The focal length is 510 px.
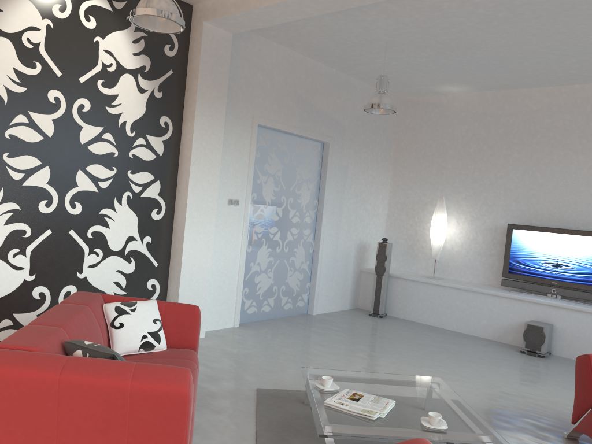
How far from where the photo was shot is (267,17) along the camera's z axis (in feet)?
16.1

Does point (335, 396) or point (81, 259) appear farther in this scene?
point (81, 259)

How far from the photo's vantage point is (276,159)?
21.8ft

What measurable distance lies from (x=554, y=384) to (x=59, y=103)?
5343 mm

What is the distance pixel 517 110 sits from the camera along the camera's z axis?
24.1 ft

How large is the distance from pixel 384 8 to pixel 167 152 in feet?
8.47

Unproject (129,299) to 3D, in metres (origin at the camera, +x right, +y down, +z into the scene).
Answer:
(-1.25, 0.58, 3.86)

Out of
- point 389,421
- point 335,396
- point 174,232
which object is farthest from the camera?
point 174,232

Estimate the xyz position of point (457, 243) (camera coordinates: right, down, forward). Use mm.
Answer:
(2461, 322, 7835)

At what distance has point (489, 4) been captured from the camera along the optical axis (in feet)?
15.2

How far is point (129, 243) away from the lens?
5.03m

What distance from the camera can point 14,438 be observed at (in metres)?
2.28

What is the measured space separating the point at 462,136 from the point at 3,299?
645 centimetres

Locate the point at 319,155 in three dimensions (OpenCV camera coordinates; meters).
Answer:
(0.34, -0.95, 7.30)

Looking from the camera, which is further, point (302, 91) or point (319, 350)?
point (302, 91)

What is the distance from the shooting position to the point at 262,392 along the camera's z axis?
4.10m

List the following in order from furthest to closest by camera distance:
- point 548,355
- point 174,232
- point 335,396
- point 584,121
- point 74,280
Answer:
point 584,121
point 548,355
point 174,232
point 74,280
point 335,396

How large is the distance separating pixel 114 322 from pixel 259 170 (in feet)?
10.7

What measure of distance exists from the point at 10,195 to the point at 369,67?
4746 mm

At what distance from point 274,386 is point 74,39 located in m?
3.44

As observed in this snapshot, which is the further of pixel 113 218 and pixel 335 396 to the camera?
pixel 113 218

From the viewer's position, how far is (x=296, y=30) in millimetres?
5805

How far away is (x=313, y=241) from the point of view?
7.35 meters
